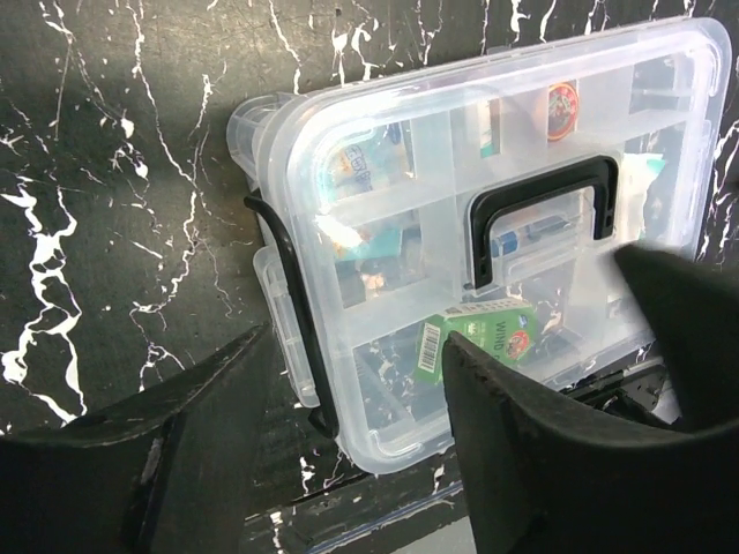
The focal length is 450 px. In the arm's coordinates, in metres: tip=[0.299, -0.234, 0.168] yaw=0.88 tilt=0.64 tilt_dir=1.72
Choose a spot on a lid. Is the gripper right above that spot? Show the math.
Lid: pixel (460, 196)
Spot straight below the gripper: (333, 313)
Offset right in the picture: about 0.051 m
Offset up in the picture: about 0.038 m
Picture right, in the arm's axes = (cos(yaw), sin(yaw)) = (cos(0.88), sin(0.88)) = (0.637, 0.771)
Picture up, in the arm's axes = (-sin(yaw), cos(yaw)) = (-0.771, 0.637)
Move = offset right * picture right + offset up * picture up = 0.051 * (0.637, 0.771) + 0.038 * (-0.771, 0.637) = (0.003, 0.064) m
Target = tip + move = (0.299, -0.234) + (0.003, 0.064) = (0.302, -0.170) m
Length of the move = sqrt(0.003^2 + 0.064^2) = 0.064 m
Lined up (within 0.02 m)? 0.064 >= 0.02, so no
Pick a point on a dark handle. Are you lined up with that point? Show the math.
Dark handle: pixel (598, 172)
Spot straight below the gripper: (333, 313)
Offset right in the picture: about 0.123 m
Offset up in the picture: about 0.042 m
Picture right, in the arm's axes = (cos(yaw), sin(yaw)) = (cos(0.88), sin(0.88)) = (0.637, 0.771)
Picture up, in the arm's axes = (-sin(yaw), cos(yaw)) = (-0.771, 0.637)
Move = offset right * picture right + offset up * picture up = 0.123 * (0.637, 0.771) + 0.042 * (-0.771, 0.637) = (0.046, 0.122) m
Target = tip + move = (0.299, -0.234) + (0.046, 0.122) = (0.345, -0.112) m
Length of the move = sqrt(0.046^2 + 0.122^2) = 0.130 m
Lined up (within 0.02 m)? 0.130 >= 0.02, so no
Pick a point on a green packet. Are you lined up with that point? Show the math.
Green packet: pixel (501, 326)
Spot straight below the gripper: (333, 313)
Offset right in the picture: about 0.087 m
Offset up in the picture: about -0.028 m
Picture right, in the arm's axes = (cos(yaw), sin(yaw)) = (cos(0.88), sin(0.88)) = (0.637, 0.771)
Picture up, in the arm's axes = (-sin(yaw), cos(yaw)) = (-0.771, 0.637)
Move = offset right * picture right + offset up * picture up = 0.087 * (0.637, 0.771) + (-0.028) * (-0.771, 0.637) = (0.077, 0.049) m
Target = tip + move = (0.299, -0.234) + (0.077, 0.049) = (0.376, -0.185) m
Length of the move = sqrt(0.077^2 + 0.049^2) = 0.091 m
Lined up (within 0.02 m)? 0.091 >= 0.02, so no
